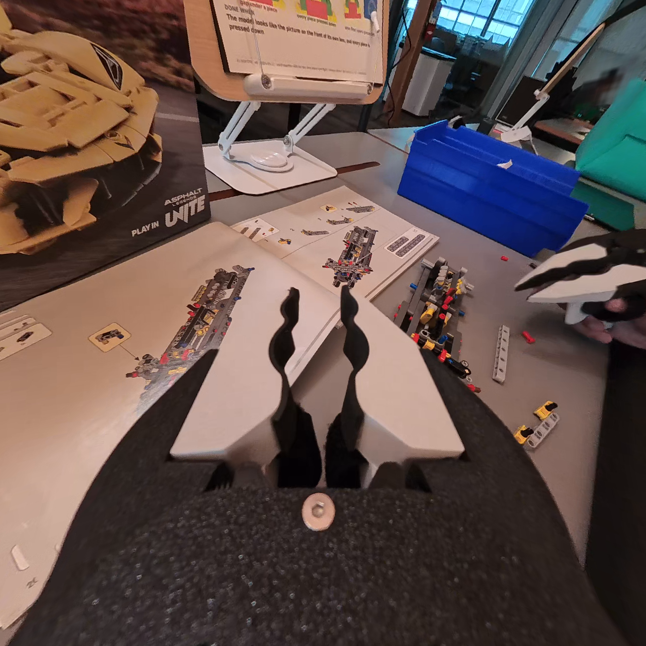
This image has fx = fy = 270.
How far is the blue bin at x=489, y=195 located from the half-built chassis at x=435, y=307?
about 29.4 centimeters
What's the distance to the half-built chassis at x=435, y=307 from the camera position?
about 28.0 centimeters
i need the depth for the blue bin at x=489, y=195
about 44.1 centimeters
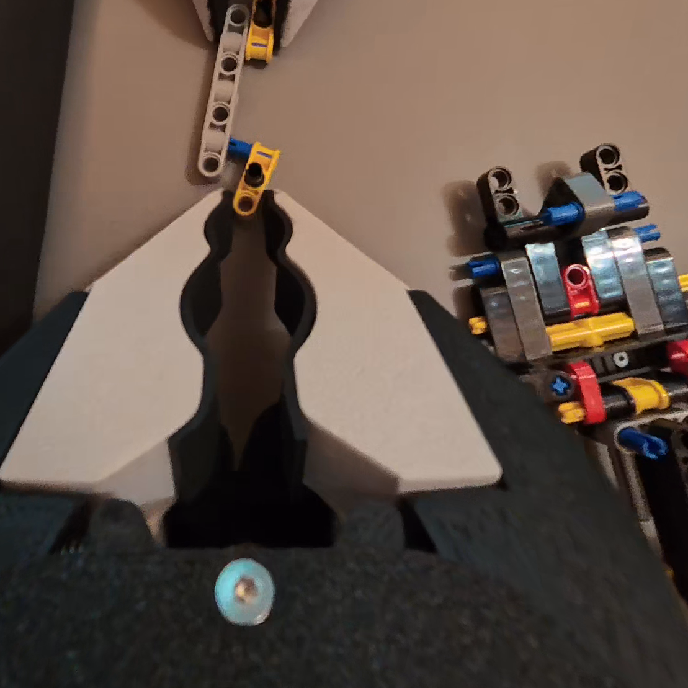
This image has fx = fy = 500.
How far is the lego model at x=625, y=348 located from the spot at x=368, y=200?
about 7.9 centimeters
What's the distance to the lego model at x=625, y=348 from the camera position?
about 15.2 centimeters
i need the depth for the spot at x=110, y=177
about 13.7 centimeters
